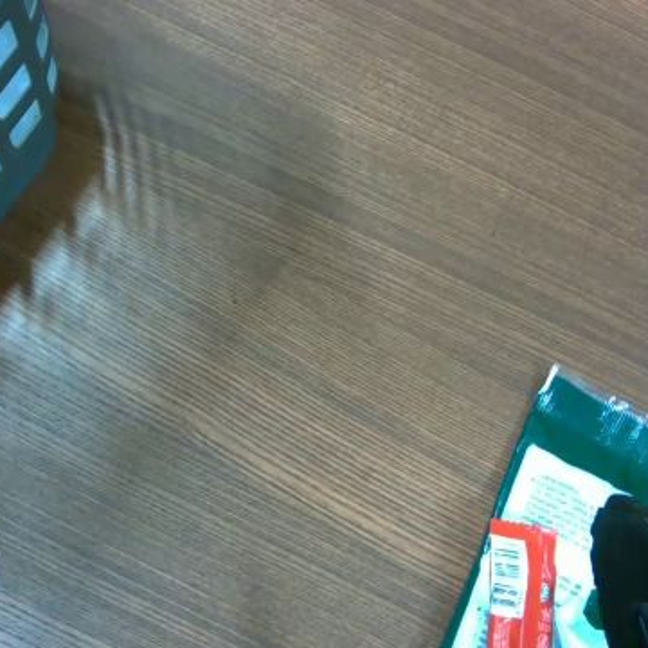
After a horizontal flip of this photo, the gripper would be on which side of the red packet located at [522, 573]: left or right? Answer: Right.
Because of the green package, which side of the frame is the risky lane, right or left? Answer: Right.
